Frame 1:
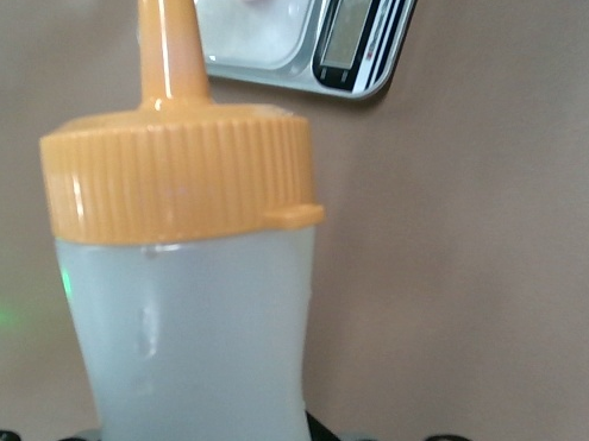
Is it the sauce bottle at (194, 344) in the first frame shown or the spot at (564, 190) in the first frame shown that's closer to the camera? the sauce bottle at (194, 344) in the first frame shown
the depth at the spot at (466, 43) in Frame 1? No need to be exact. 28 centimetres
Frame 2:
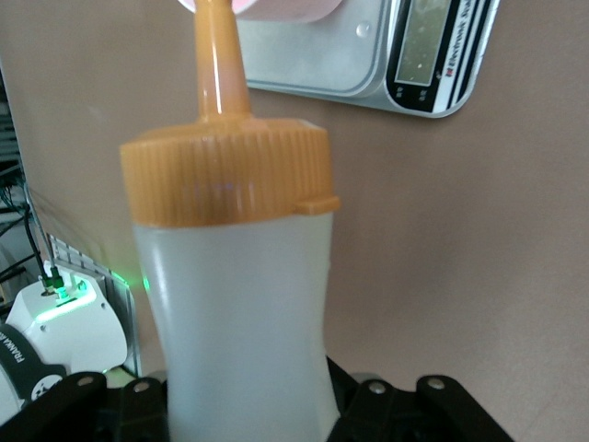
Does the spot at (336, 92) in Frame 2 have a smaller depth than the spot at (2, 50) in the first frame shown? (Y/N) Y
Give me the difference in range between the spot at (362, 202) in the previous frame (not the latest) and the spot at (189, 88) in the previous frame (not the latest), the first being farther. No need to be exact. 21 centimetres
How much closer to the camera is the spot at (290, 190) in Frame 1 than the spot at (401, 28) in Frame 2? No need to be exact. 12 centimetres
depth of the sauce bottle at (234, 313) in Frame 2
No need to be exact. 9 centimetres
